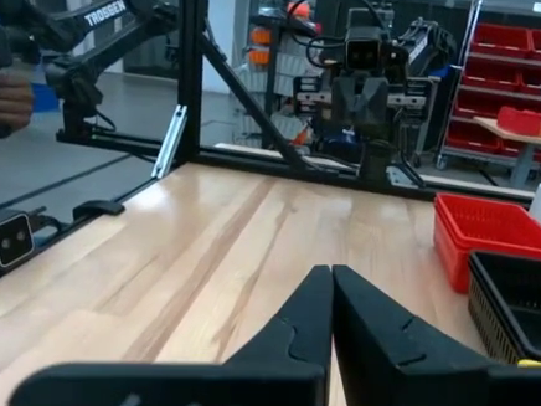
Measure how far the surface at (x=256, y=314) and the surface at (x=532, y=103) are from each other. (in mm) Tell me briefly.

The distance separating the surface at (x=256, y=314) and the surface at (x=532, y=103) is roughly 4108 mm.

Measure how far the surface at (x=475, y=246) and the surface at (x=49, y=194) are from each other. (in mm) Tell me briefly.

The distance separating the surface at (x=475, y=246) and the surface at (x=49, y=194) is roughly 2805 mm.

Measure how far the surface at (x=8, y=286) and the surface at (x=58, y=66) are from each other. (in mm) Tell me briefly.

The distance separating the surface at (x=8, y=286) and the surface at (x=58, y=66) is roughly 519 mm.

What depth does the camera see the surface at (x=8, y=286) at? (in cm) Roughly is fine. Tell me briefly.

From the lens, the surface at (x=8, y=286) is about 37 cm away.

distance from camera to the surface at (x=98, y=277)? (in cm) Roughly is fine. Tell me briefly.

From where the picture was taken, the surface at (x=98, y=277) is about 40 cm away.

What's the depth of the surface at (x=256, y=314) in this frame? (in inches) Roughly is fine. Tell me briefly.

The surface at (x=256, y=314) has a depth from the camera of 14 in.

